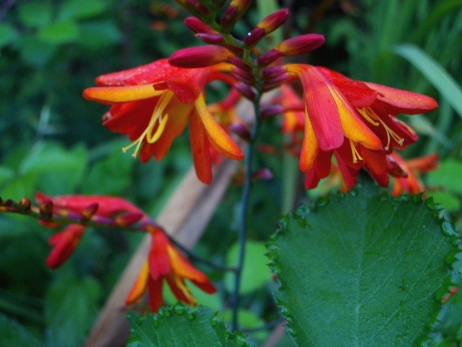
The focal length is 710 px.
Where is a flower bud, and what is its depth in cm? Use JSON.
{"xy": [292, 48], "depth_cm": 16.6}
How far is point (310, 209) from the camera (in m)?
0.16
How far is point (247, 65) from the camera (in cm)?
16.7
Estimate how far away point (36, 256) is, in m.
0.29
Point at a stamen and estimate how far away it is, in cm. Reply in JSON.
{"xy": [152, 124], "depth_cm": 17.1}
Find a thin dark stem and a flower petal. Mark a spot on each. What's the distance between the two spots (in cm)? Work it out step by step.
Thin dark stem: pixel (245, 213), depth ≈ 20.6 cm
Flower petal: pixel (120, 93), depth ≈ 16.2 cm
Offset across the image ≈ 4.1 cm
Depth offset = 20.6 − 16.2 = 4.4 cm
Distance = √(offset across the image² + depth offset²) = √(4.1² + 4.4²) = 6.0 cm
